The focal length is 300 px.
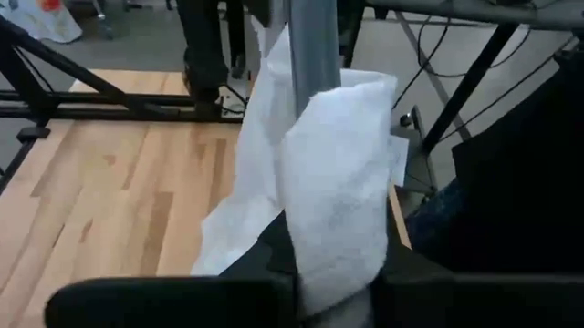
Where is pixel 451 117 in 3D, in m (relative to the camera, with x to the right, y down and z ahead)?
(0.761, -0.214, 1.373)

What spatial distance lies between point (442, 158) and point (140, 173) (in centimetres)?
157.1

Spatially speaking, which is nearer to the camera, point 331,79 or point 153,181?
point 331,79

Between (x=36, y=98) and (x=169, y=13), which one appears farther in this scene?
(x=169, y=13)

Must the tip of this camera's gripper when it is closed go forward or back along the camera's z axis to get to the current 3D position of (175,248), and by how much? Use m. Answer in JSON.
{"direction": "forward", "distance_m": 0.394}

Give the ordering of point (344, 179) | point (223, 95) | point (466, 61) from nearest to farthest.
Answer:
point (344, 179)
point (223, 95)
point (466, 61)

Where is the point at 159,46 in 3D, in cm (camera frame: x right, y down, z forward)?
(-91.4, -83.0, 206.2)

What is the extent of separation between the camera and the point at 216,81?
61.4 centimetres

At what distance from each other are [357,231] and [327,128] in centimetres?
2.4

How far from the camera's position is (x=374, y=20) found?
2.588 m

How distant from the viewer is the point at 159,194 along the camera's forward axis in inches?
22.26

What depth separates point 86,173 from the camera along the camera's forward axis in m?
0.582

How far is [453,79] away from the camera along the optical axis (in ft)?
6.975

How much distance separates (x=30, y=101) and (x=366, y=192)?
0.805m

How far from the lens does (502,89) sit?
2.090 meters

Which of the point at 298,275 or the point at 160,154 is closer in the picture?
the point at 298,275

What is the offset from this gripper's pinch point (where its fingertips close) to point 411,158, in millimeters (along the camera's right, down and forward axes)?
(610, -42, 1385)

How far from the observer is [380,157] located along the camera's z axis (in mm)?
69

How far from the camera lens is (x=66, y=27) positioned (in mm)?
1937

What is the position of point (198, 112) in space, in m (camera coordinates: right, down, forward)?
(-0.208, -0.117, 0.675)

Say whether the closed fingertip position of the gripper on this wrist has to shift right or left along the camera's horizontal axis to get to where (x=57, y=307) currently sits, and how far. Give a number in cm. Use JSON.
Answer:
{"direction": "left", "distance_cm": 3.8}

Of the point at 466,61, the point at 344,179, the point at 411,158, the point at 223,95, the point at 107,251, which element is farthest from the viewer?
the point at 466,61

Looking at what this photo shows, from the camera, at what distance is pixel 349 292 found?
0.067 metres

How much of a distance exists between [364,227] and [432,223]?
2.183ft

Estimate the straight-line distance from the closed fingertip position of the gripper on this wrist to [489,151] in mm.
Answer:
482

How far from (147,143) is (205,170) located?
0.501 ft

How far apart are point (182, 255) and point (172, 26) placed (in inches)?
87.30
